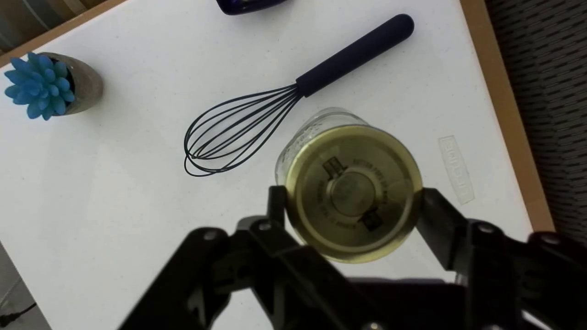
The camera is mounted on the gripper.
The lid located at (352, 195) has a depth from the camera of 158 mm.
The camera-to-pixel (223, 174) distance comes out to 388 mm.
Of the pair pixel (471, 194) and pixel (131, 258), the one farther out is pixel (131, 258).
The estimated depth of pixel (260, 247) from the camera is 109 mm.
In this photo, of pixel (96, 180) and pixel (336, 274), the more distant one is pixel (96, 180).
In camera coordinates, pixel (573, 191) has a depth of 408 mm.
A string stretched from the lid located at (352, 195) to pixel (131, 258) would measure 368 mm.
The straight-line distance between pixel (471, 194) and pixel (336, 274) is 326 mm.
